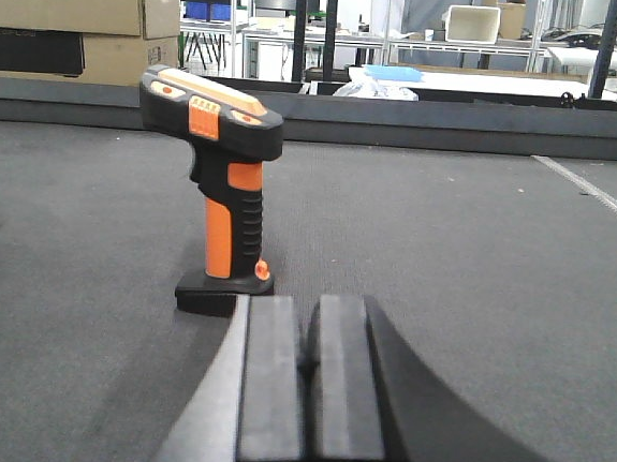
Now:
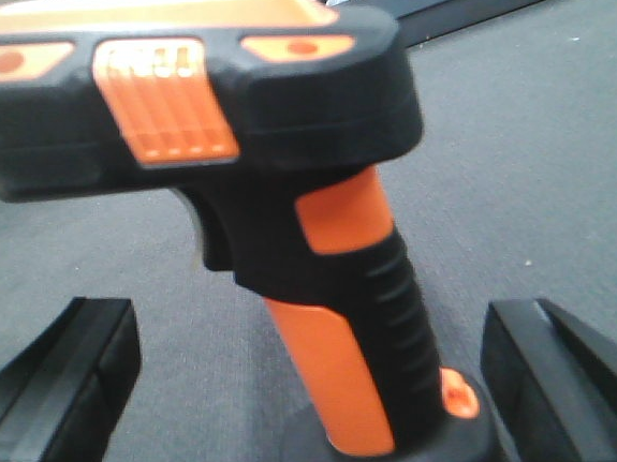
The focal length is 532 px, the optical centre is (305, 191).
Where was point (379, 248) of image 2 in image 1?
[251, 192]
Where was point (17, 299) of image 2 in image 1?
[52, 191]
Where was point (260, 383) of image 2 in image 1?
[181, 263]
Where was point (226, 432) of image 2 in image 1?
[157, 274]
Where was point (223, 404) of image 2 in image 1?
[160, 265]
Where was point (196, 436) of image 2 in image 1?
[142, 271]
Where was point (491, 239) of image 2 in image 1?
[325, 248]
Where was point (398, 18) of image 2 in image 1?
[361, 123]
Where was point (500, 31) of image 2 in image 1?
[419, 158]
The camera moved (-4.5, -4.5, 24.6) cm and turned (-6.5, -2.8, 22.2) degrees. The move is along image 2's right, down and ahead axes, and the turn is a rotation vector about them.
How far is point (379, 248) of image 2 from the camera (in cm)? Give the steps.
Match in image 1: (251, 192)
Lens distortion: small
With the camera's turn undone = (251, 192) rotated by (6.5, 2.8, -22.2) degrees = (269, 148)
Parallax in x = 269 - 379 = -110 px
Pixels from centre = 269 - 305 = -36 px
Depth = (focal length · move right - pixels from centre · move ahead) / parallax = (532 · (-4.5) - (-36) · 24.6) / (-110) = (-2394 - (-885.6)) / (-110) = -1508.4 / (-110) = 13.7 cm
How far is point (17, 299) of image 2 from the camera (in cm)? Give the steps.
Match in image 1: (52, 191)
Lens distortion: small
With the camera's turn undone = (52, 191) rotated by (6.5, 2.8, -22.2) degrees = (90, 221)
Parallax in y = 221 - 299 = -78 px
Pixels from centre = 221 - 191 = 30 px
Depth = (focal length · move down - pixels from centre · move ahead) / parallax = (532 · (-4.5) - 30 · 24.6) / (-78) = (-2394 - 738) / (-78) = -3132 / (-78) = 40.2 cm
